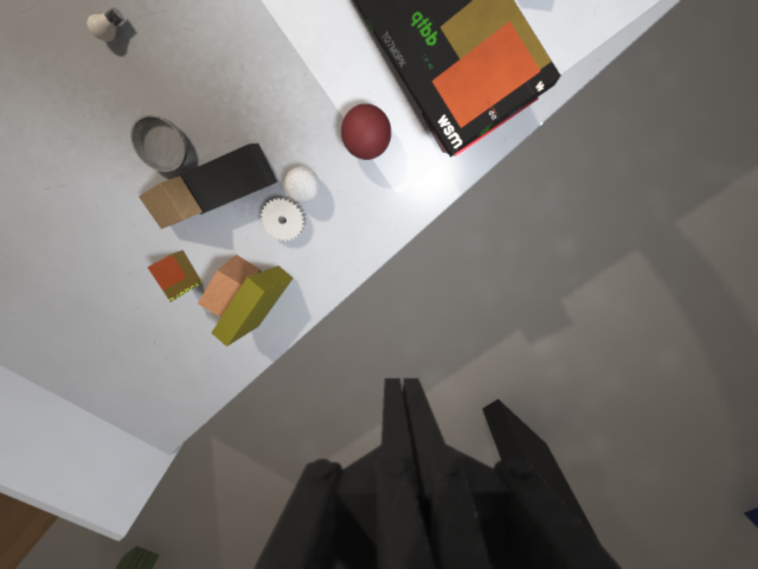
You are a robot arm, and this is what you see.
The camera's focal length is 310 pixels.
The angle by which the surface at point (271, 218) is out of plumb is 89 deg.
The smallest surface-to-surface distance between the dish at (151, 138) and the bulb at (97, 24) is 7 centimetres.
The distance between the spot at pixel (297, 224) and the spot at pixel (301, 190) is 6 centimetres.
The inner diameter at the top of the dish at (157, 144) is 6 centimetres.
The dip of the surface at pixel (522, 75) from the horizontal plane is 22 deg.
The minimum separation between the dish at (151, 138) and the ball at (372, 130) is 19 centimetres.
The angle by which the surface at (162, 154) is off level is 0 deg.
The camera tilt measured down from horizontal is 64 deg.
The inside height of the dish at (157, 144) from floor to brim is 1 centimetre.
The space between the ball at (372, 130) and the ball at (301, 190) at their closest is 5 centimetres.
